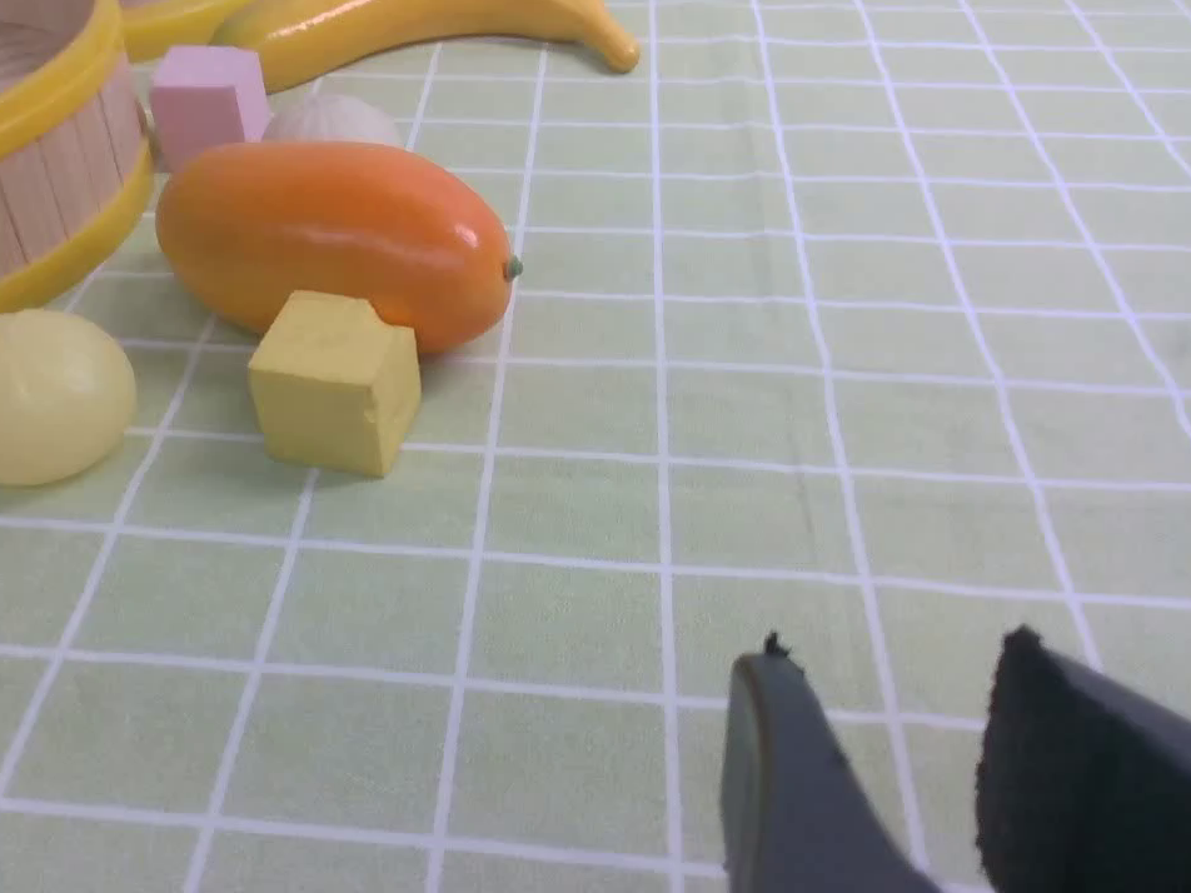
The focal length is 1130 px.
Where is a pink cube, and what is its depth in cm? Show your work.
Location: (209, 100)
Edges: (150, 113), (264, 88)
Apparent size = √((264 - 150)² + (113 - 88)²) = 117 px
Physical size ≈ 4.3 cm
Distance from the camera = focal length · physical size / apparent size = 1130 · 4.3 / 117 = 41.5 cm
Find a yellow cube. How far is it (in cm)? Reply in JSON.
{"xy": [333, 382], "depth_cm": 29.2}
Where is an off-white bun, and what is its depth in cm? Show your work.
Location: (333, 120)
Edges: (274, 115), (394, 122)
Apparent size = √((394 - 274)² + (122 - 115)²) = 120 px
Physical size ≈ 4.3 cm
Distance from the camera = focal length · physical size / apparent size = 1130 · 4.3 / 120 = 40.5 cm
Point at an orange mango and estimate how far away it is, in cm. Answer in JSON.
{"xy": [330, 235], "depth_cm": 31.6}
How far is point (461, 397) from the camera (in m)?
0.332
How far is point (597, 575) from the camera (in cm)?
28.2
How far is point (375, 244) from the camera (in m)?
0.312
